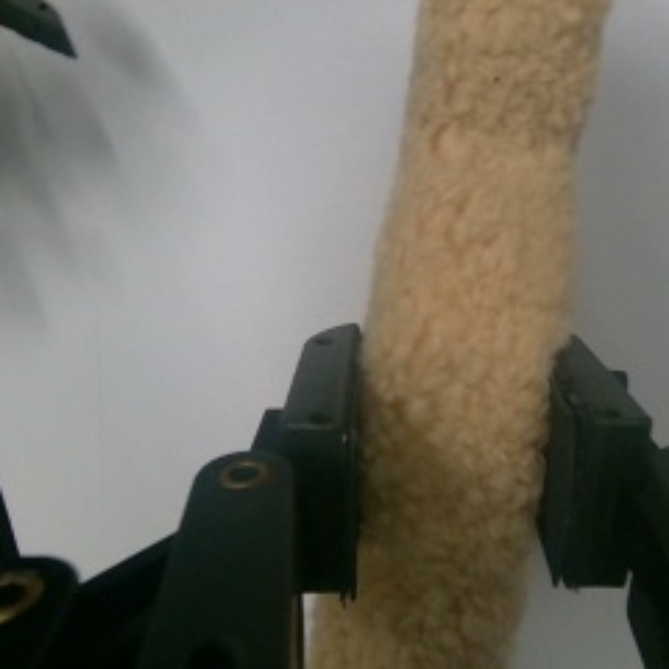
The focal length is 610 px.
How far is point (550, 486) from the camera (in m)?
0.09
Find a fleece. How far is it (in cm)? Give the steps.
Location: (466, 316)
Edge pixels: (365, 318), (555, 350)
Size in the image = sqrt((555 - 365)^2 + (350 - 318)^2) = 193 px
Actual size: about 2.9 cm
Depth = focal length * actual size / size in the image = 610 * 2.9 / 193 = 9.2 cm
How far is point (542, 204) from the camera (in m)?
0.09
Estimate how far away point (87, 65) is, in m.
0.31
